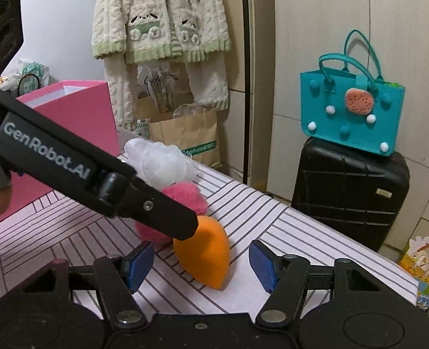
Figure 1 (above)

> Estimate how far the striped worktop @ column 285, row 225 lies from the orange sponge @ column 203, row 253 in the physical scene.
Approx. 9.7cm
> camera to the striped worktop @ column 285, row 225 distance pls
Approx. 21.2cm
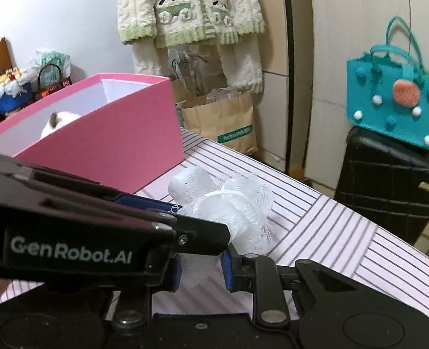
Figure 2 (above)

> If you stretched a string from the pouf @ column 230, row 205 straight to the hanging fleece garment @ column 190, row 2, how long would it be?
Approx. 85.2cm
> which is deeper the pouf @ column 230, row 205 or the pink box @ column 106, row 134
The pink box
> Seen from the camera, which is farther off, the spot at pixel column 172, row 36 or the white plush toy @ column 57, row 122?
The spot at pixel column 172, row 36
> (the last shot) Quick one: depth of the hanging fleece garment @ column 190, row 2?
Approx. 70.6cm
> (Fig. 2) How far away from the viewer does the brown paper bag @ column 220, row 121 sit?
Approx. 103.0cm
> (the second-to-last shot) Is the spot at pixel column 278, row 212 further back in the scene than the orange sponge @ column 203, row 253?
Yes
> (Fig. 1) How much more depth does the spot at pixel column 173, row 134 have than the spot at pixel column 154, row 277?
Approx. 88.7cm
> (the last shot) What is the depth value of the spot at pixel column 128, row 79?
Approx. 31.7cm
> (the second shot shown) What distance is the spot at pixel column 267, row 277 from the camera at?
Approx. 8.0cm
